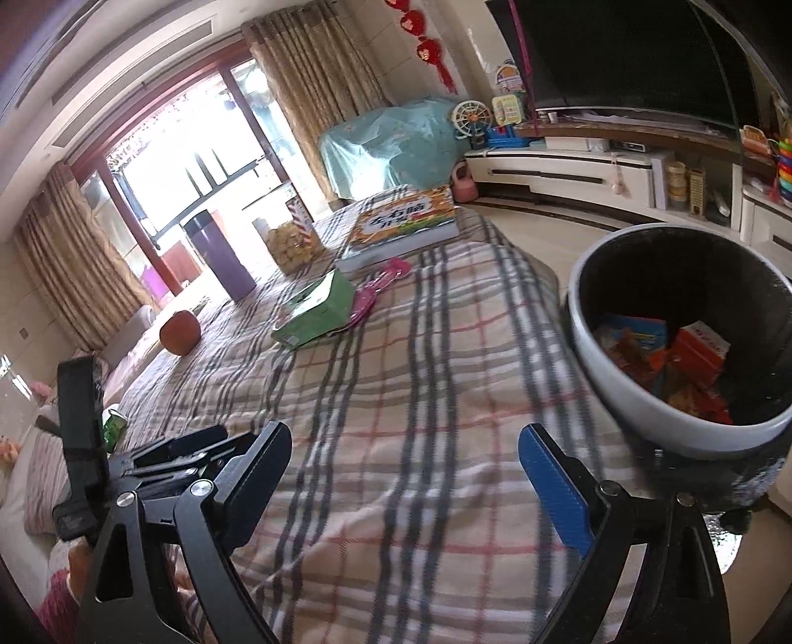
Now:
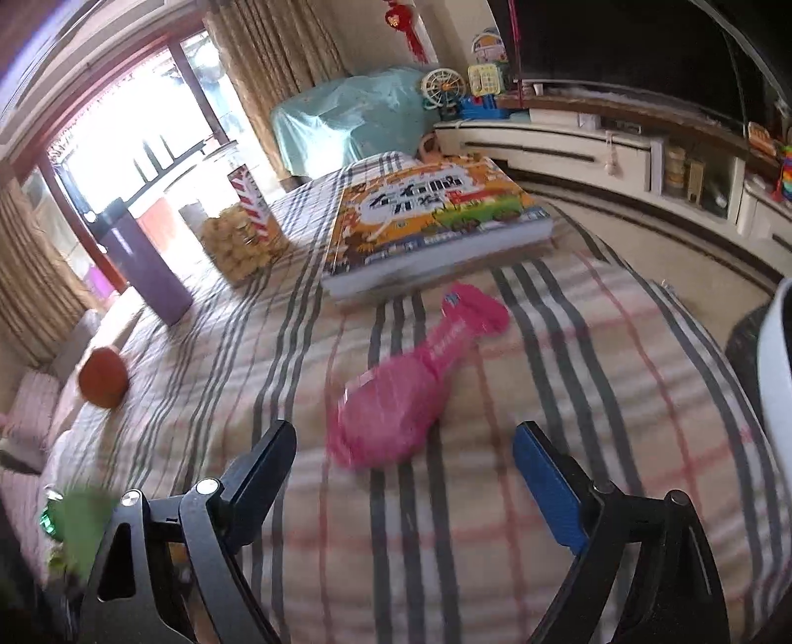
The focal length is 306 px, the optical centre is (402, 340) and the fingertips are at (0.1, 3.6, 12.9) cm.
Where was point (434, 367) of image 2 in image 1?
[372, 290]
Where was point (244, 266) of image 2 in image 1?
[294, 261]
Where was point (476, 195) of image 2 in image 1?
[426, 214]
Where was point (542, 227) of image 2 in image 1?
[449, 228]
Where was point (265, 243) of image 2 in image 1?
[308, 247]
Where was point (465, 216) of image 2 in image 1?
[413, 226]
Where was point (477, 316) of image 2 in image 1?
[397, 270]
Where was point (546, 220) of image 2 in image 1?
[451, 224]
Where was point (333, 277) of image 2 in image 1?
[341, 260]
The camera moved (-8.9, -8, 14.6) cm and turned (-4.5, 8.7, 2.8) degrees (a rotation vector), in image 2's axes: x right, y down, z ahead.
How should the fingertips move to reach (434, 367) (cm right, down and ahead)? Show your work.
In image 1: (372, 290)
Lens distortion: small
Without the rotation = (372, 290) rotated by (4.5, -8.7, -2.8) degrees = (320, 266)
Parallax in x = 320 - 434 = -114 px
Pixels from centre = 320 - 402 = -82 px
Depth = (focal length * move right - pixels from centre * move ahead) / parallax = (306 * (-8.9) - (-82) * 14.6) / (-114) = (-2723.4 - (-1197.2)) / (-114) = -1526.2 / (-114) = 13.4 cm
Right of the camera = (x - centre x) * depth / focal length = (434 - 402) * 13.4 / 306 = 1.4 cm
Down from the camera = (y - centre y) * depth / focal length = (367 - 340) * 13.4 / 306 = 1.2 cm
From the fingertips = (right, down, depth) - fingertips = (1.4, 1.2, 13.4) - (0.1, 3.6, 12.9) = (1.3, -2.4, 0.5) cm
Is that point where the fingertips would close? no
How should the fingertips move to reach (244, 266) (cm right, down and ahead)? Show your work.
In image 1: (294, 261)
Lens distortion: noticeable, but triangulation still works here
Without the rotation = (294, 261) rotated by (4.5, -8.7, -2.8) degrees = (230, 235)
Parallax in y = 235 - 266 = -31 px
Pixels from centre = 235 - 340 = -105 px
Depth = (focal length * move down - pixels from centre * move ahead) / parallax = (306 * (-8) - (-105) * 14.6) / (-31) = (-2448 - (-1533)) / (-31) = -915 / (-31) = 29.5 cm
Right of the camera ≈ -17.3 cm
Down from the camera ≈ -8.0 cm
From the fingertips = (right, down, depth) - fingertips = (-17.3, -8.0, 29.5) - (0.1, 3.6, 12.9) = (-17.4, -11.6, 16.6) cm
Is that point where the fingertips would close? no
